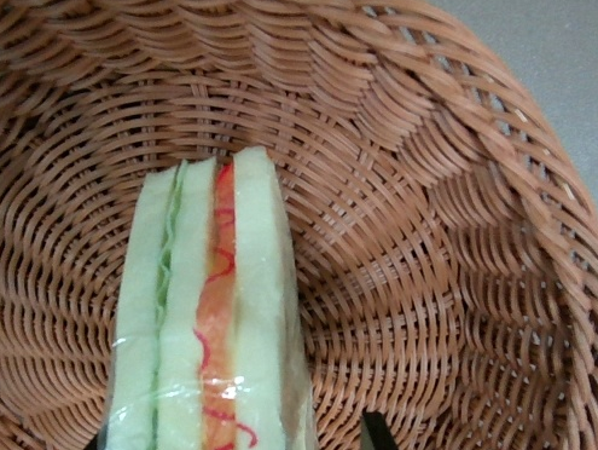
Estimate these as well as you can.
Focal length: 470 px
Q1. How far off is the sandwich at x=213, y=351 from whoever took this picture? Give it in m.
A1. That's 0.121 metres.

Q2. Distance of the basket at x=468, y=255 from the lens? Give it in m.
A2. It's roughly 0.168 metres from the lens.

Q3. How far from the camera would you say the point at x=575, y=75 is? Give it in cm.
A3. About 16.8 centimetres from the camera.

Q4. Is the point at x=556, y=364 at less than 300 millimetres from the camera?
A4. Yes.

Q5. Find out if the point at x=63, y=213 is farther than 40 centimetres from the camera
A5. No.

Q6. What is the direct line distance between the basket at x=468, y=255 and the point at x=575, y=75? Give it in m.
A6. It comes to 0.076 metres.

